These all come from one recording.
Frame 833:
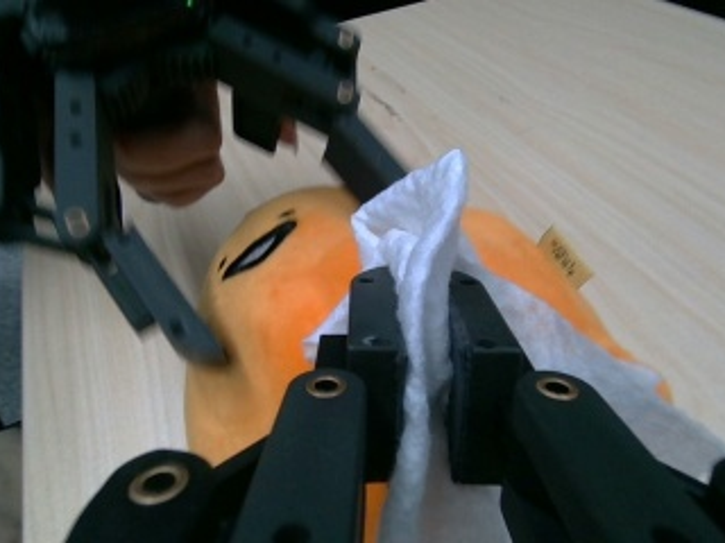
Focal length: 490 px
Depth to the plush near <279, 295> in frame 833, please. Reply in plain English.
Somewhere near 11.6 centimetres.
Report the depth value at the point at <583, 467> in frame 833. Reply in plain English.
About 5.1 centimetres from the camera.
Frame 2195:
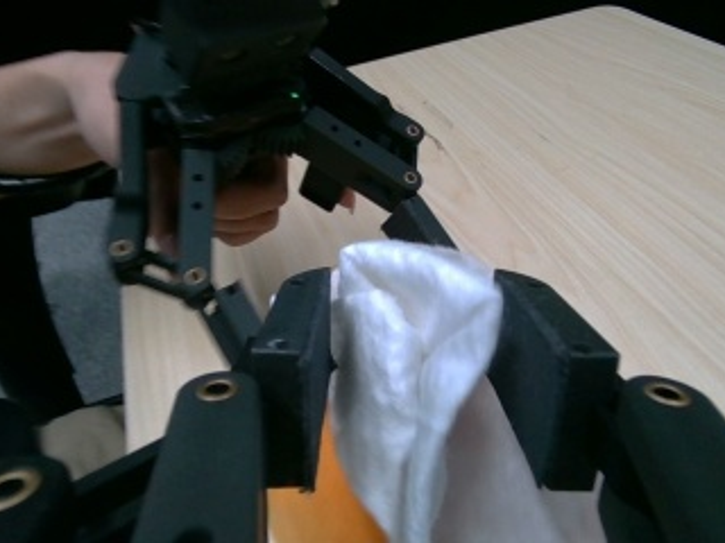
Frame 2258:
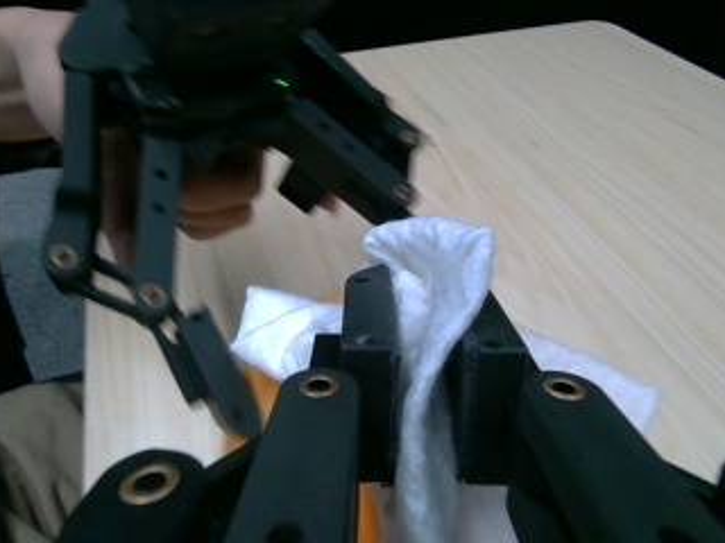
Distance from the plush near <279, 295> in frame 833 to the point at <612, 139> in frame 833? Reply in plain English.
~29.8 centimetres
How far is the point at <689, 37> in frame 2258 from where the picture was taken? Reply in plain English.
I'd estimate 125.5 centimetres.
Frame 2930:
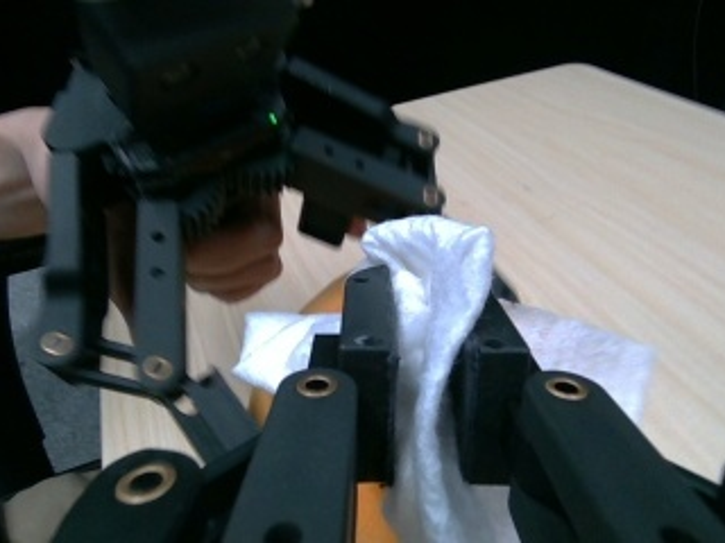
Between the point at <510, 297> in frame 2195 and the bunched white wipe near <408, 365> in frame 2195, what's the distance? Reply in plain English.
Somewhere around 2.3 centimetres.
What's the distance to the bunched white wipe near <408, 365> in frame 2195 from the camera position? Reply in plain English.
The bunched white wipe near <408, 365> in frame 2195 sits about 8.7 centimetres away.
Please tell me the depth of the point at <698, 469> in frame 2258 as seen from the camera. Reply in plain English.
21.5 centimetres, roughly.
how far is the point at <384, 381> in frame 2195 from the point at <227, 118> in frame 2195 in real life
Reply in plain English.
About 11.8 centimetres.
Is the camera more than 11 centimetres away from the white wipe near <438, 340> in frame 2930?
no
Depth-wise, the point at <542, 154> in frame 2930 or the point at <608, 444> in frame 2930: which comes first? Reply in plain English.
The point at <608, 444> in frame 2930 is in front.
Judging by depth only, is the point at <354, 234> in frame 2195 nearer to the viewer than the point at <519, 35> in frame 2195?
yes
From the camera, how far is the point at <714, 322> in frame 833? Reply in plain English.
That's 22.1 centimetres.
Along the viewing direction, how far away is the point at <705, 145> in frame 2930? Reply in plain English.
44.7 centimetres or so.
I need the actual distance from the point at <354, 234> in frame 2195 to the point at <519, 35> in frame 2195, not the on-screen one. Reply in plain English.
I get 37.7 centimetres.
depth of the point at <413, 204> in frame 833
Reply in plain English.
Approximately 12.5 centimetres.
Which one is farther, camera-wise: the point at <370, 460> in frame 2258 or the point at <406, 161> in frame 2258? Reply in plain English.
The point at <406, 161> in frame 2258 sits farther back.
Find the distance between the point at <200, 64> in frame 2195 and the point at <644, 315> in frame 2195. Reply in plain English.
~25.3 centimetres
